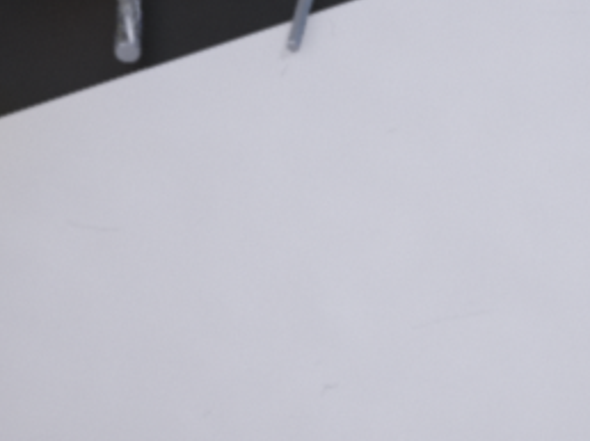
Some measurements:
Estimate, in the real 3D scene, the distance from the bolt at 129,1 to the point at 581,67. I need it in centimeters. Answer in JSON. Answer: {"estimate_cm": 12.4}
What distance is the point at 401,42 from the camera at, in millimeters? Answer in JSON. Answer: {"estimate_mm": 218}
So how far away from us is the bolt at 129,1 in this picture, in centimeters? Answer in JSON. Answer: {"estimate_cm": 25.8}
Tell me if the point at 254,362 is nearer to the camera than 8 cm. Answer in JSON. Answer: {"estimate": false}
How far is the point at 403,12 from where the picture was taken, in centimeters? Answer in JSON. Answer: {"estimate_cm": 22.5}
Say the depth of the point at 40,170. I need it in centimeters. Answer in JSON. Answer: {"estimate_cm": 23.5}
